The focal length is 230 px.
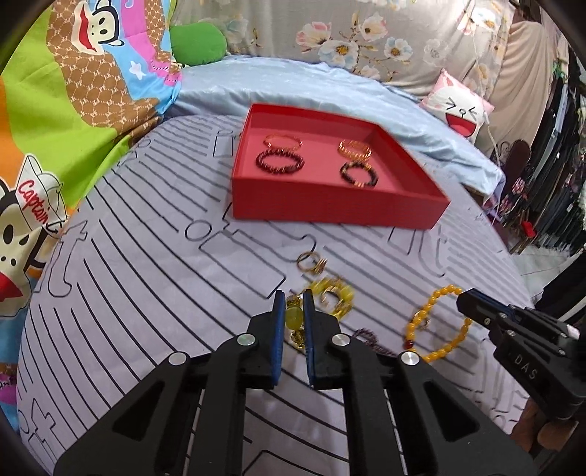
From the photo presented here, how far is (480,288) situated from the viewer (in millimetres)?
205

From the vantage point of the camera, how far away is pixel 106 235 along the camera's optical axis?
0.553 feet

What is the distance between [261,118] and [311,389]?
0.388m

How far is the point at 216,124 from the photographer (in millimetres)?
365

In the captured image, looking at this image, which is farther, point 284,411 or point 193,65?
point 193,65

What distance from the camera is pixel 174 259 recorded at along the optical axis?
0.564 feet

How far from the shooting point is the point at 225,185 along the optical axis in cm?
24.6

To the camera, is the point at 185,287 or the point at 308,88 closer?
the point at 185,287

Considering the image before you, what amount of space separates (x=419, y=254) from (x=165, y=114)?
23.05 inches

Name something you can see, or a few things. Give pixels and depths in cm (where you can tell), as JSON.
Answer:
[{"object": "red box", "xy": [330, 211], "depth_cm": 21.3}, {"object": "pale yellow bracelet", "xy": [332, 293]}]

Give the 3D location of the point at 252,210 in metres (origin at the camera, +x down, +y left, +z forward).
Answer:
(-0.025, 0.038, 0.204)

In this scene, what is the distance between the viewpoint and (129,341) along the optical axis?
11.8 cm

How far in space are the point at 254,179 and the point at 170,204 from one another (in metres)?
0.105

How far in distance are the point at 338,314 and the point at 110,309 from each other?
18.4cm

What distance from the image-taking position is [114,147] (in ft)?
0.879

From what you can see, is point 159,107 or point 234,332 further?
point 159,107

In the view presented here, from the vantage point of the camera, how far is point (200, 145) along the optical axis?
301 millimetres

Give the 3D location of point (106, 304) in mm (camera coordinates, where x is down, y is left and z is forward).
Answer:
(54, 150, 129)
